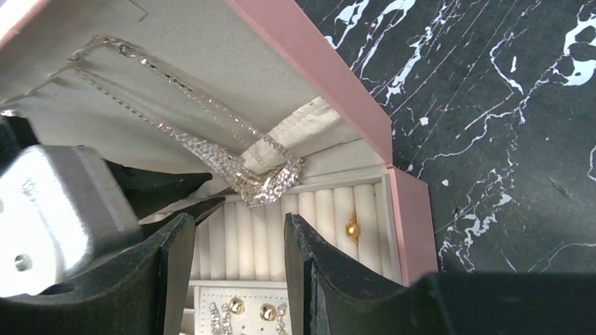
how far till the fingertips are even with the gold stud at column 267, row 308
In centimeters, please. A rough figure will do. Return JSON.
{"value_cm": 1}

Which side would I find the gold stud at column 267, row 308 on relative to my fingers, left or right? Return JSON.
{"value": "right"}

